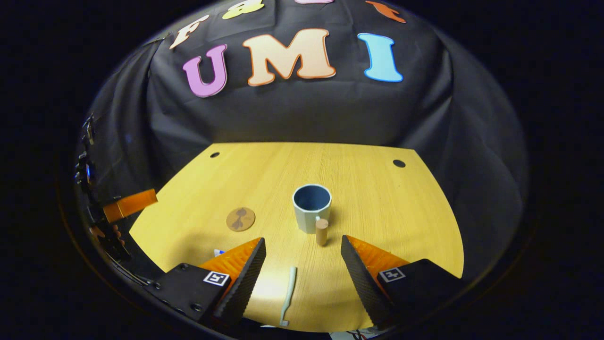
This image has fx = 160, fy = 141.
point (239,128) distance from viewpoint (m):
0.67
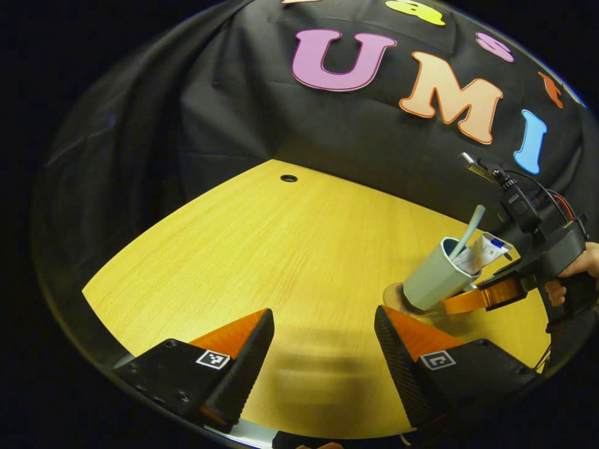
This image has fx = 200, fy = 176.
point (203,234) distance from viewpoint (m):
0.34
